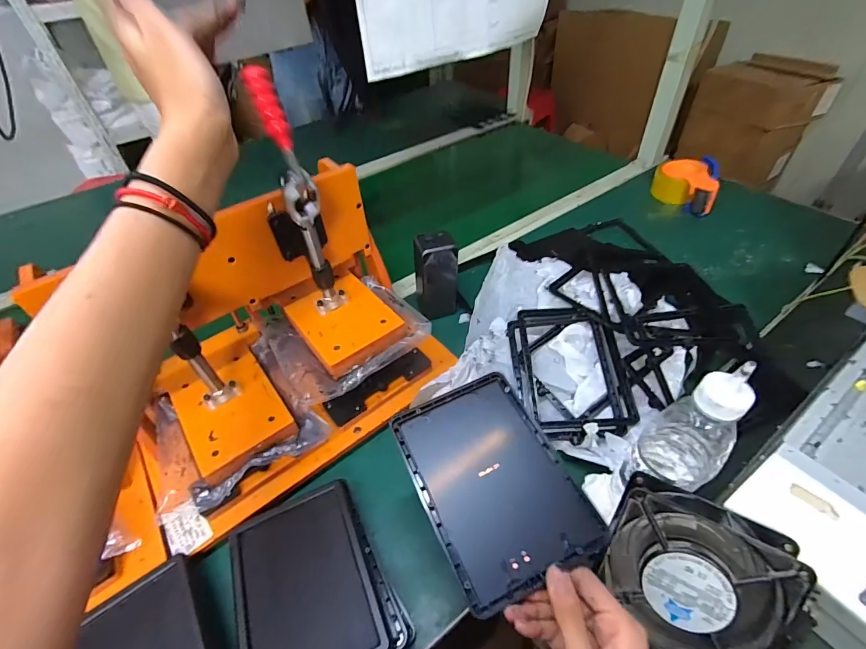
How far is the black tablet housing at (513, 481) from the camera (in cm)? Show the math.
Edges: (443, 394), (540, 588)
Physical size ≈ 17.9 cm
Size in pixels = √((540 − 443)² + (588 − 394)²) = 217 px
Focal length ≈ 400 px
Distance = focal length × physical size / size in pixels = 400 × 17.9 / 217 = 33.0 cm
